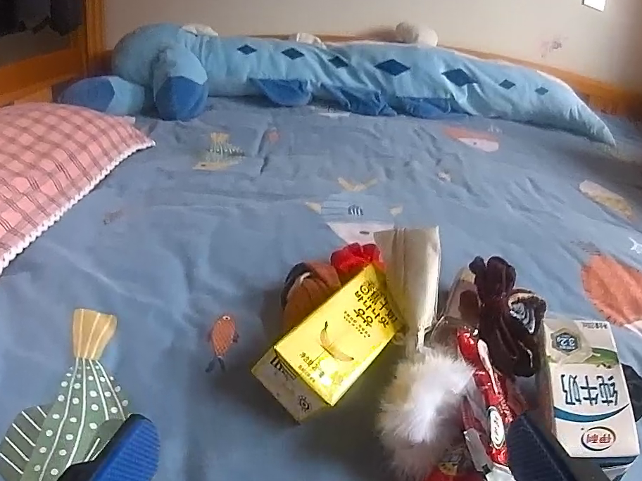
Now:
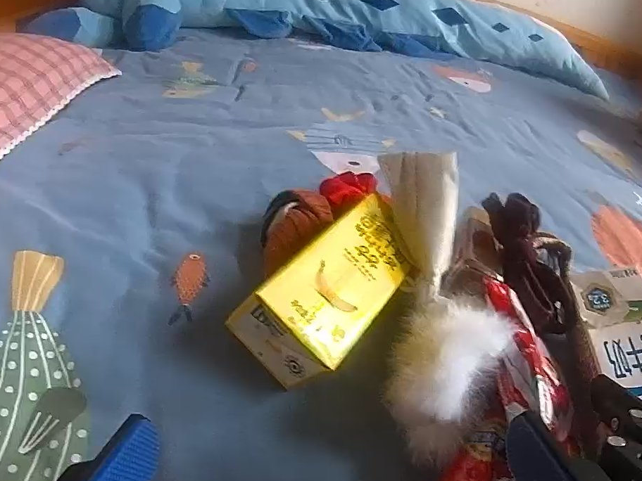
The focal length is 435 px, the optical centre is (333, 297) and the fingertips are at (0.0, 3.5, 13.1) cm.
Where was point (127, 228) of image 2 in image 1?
[169, 292]
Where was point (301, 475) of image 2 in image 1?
out of view
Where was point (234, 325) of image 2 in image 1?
[257, 372]
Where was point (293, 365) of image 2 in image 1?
[303, 403]
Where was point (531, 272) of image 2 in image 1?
[502, 324]
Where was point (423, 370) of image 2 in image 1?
[398, 403]
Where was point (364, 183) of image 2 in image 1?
[369, 253]
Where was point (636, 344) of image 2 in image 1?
[591, 382]
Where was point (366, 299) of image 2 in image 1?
[361, 351]
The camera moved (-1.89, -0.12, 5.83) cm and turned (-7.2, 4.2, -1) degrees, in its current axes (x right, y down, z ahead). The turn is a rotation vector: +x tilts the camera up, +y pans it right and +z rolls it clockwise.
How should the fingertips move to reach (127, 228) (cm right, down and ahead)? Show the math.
Match in image 1: (169, 292)
Lens distortion: too large to triangulate
Depth by eye ≈ 29.3 cm
Right of the camera ≈ -15.2 cm
Down from the camera ≈ -5.1 cm
From the fingertips = (right, down, depth) − fingertips = (-15.2, -5.1, 29.3) − (0.0, 3.5, 13.1) = (-15.2, -8.6, 16.2) cm
Is that point where the fingertips would close? no
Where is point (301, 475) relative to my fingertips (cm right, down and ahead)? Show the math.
Match in image 1: out of view, so can't triangulate
Depth by eye ≈ 18.1 cm
Right of the camera ≈ -1.4 cm
Down from the camera ≈ 7.9 cm
From the fingertips = (right, down, depth) − fingertips = (-1.4, 7.9, 18.1) − (0.0, 3.5, 13.1) = (-1.4, 4.4, 5.0) cm
Is that point where the fingertips would close? no
